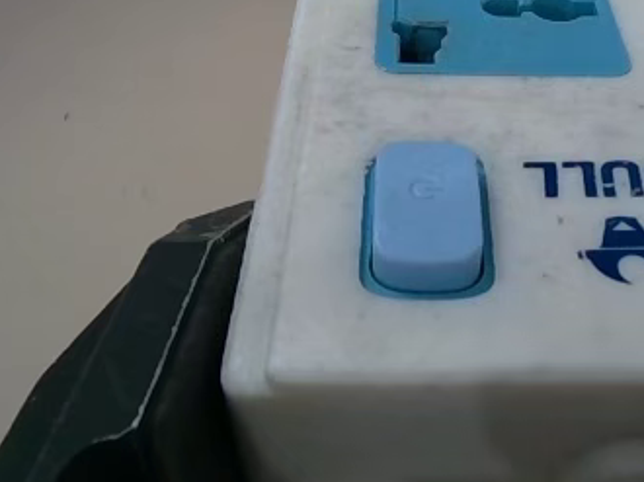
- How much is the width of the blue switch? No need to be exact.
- roughly 1 cm
